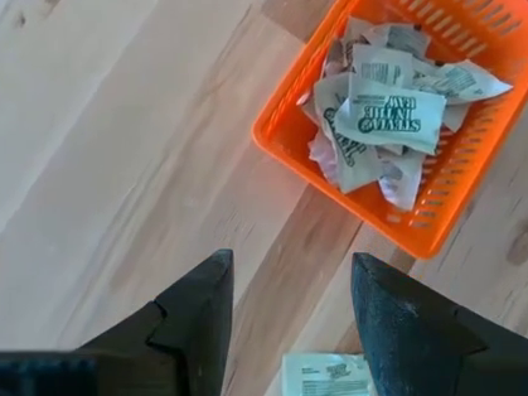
The pale packet at 393,116 to the right of the gripper?
A: No
B: Yes
=> B: Yes
The pale packet at 393,116 is the destination. Which way should the orange bin at 487,24 be pushed: left or right?
A: right
B: left
=> B: left
If someone slid the pale packet at 393,116 over to the orange bin at 487,24, would it travel up or down in the frame?
A: down
B: up
=> B: up
